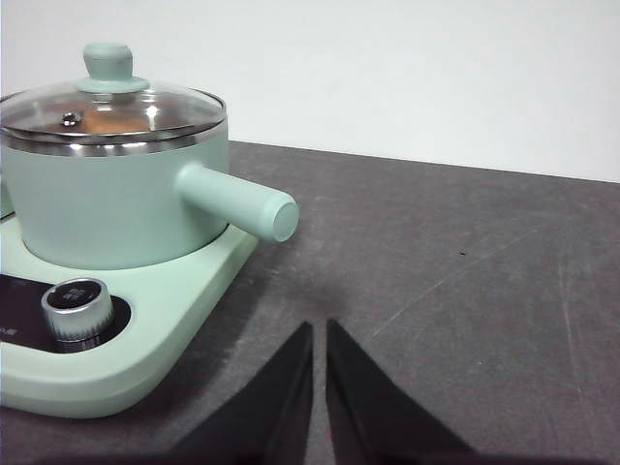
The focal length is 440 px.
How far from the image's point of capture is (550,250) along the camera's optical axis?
1.565 feet

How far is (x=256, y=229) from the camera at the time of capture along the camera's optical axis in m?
0.254

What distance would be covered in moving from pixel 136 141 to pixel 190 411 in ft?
0.547

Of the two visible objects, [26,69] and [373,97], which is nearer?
[373,97]

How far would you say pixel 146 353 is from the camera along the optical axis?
0.766ft

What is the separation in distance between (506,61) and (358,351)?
65.8cm

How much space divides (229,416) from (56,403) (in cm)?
19.1

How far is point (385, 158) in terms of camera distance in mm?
729

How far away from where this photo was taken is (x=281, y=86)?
71.5 centimetres

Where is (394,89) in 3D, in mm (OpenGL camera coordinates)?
(120, 222, -684)

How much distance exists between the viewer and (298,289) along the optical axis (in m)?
0.386

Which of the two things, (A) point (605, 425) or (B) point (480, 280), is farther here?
(B) point (480, 280)

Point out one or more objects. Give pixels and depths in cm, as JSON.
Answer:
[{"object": "potato", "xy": [114, 122], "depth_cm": 26.8}]

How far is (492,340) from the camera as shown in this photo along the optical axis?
341 millimetres

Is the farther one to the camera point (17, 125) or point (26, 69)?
point (26, 69)

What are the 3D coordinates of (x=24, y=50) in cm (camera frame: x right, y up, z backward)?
(-50.5, 31.1, -75.1)

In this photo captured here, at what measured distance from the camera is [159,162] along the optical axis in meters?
0.276

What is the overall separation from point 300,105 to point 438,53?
226mm
